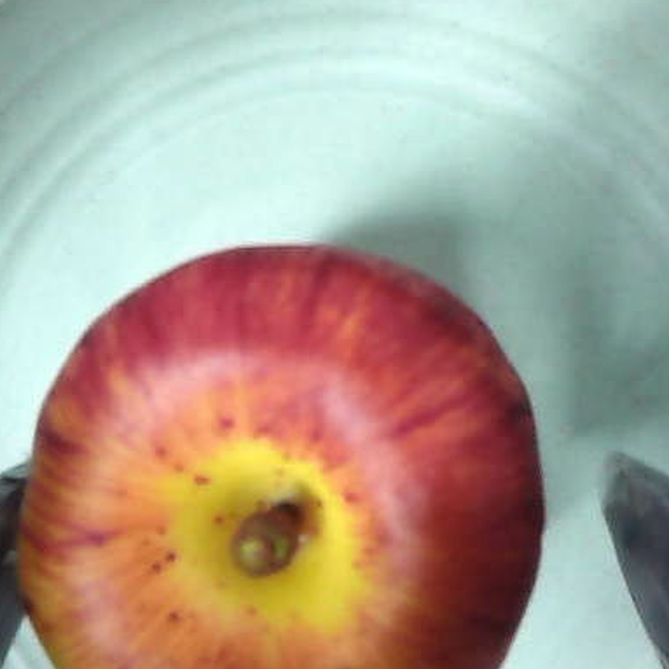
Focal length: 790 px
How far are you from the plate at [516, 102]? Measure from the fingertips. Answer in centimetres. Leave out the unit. 7
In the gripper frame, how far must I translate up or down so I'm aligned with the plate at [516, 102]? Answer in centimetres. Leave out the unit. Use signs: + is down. -6
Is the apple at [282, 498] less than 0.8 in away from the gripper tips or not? No
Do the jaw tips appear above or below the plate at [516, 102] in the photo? Below
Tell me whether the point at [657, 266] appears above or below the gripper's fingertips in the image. Above
